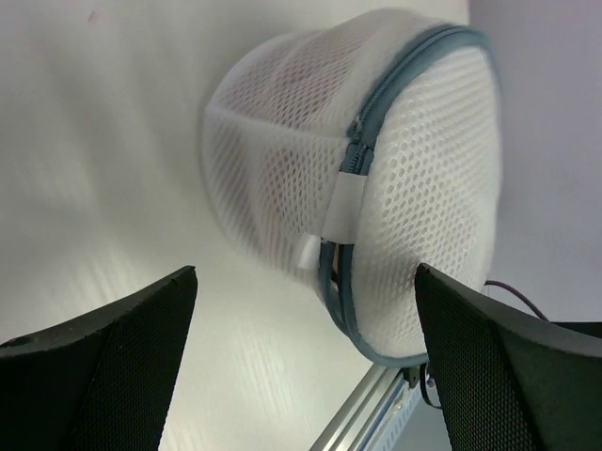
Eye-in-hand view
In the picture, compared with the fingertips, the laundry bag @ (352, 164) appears higher.
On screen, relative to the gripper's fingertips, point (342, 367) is lower.
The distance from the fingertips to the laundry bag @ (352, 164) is 50 millimetres.
